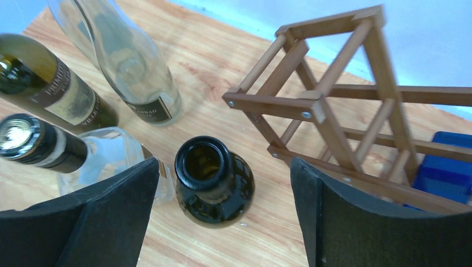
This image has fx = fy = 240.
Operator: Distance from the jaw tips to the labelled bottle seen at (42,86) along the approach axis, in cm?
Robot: 12.9 cm
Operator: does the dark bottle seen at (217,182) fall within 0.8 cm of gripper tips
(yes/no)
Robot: no
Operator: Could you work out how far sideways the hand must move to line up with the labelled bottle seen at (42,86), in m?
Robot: left by 0.210 m
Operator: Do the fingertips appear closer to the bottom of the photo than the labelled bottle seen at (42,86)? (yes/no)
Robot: yes
